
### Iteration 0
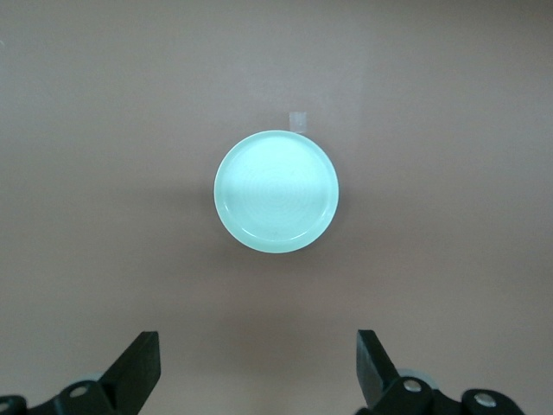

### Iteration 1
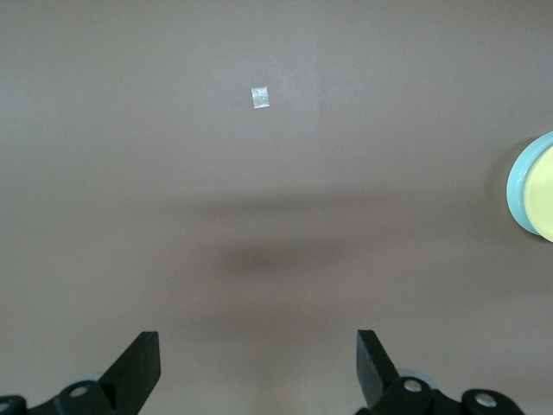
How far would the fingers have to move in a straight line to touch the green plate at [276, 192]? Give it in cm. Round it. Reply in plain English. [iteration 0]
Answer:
The green plate at [276, 192] is 36 cm away.
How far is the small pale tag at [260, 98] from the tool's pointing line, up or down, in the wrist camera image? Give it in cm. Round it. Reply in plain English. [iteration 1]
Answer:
Estimate: 21 cm up.
